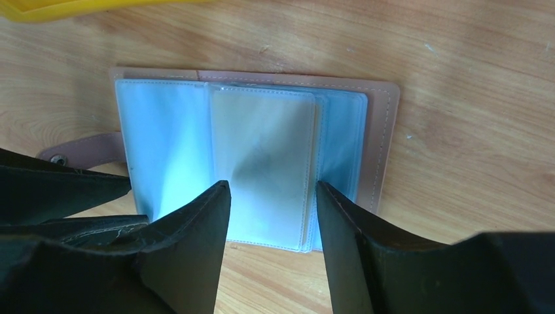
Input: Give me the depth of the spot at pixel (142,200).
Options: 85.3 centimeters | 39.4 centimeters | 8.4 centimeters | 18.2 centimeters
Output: 18.2 centimeters
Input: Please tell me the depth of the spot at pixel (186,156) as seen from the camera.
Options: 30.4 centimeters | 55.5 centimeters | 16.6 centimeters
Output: 16.6 centimeters
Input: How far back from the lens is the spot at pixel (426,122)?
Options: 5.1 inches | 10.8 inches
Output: 5.1 inches
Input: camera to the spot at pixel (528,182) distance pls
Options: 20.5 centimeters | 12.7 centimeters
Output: 12.7 centimeters
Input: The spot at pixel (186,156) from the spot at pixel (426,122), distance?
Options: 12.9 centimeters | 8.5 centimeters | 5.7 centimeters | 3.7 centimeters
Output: 12.9 centimeters
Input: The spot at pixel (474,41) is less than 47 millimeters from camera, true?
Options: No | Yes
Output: No
